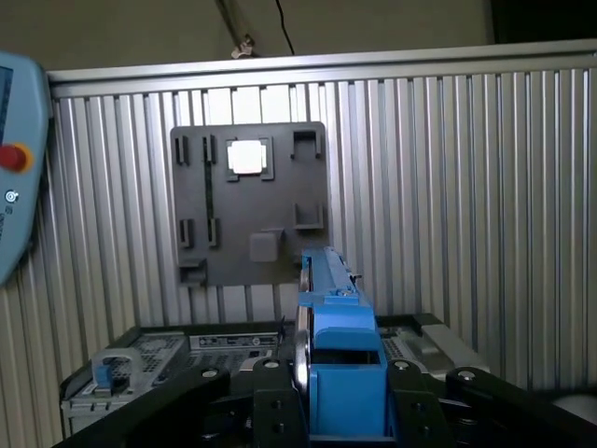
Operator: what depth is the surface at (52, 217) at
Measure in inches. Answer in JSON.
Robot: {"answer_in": 20}
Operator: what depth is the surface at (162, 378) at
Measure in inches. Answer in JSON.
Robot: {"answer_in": 15}
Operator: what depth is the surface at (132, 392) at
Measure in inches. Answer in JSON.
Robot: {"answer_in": 14}
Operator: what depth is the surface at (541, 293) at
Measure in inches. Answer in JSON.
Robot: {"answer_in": 20}
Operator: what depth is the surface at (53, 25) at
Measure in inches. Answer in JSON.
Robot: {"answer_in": 52}
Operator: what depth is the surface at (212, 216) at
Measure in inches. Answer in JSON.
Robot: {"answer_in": 19}
